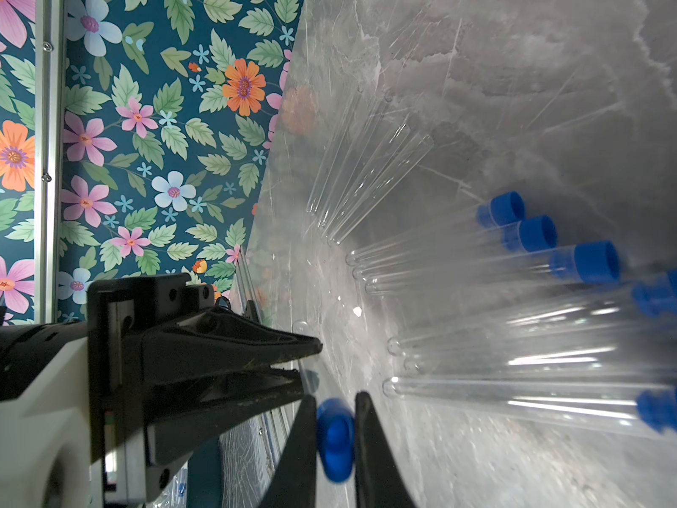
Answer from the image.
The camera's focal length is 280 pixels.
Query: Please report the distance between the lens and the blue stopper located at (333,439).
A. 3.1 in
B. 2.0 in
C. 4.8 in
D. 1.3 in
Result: A
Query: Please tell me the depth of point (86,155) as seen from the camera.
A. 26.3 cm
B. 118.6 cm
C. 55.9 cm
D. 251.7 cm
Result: C
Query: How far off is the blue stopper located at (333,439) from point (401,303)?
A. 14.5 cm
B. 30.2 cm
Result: A
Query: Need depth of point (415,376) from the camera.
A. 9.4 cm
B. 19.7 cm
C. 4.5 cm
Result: B
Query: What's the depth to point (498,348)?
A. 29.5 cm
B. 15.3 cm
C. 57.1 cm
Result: B
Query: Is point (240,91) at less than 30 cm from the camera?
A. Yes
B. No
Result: B
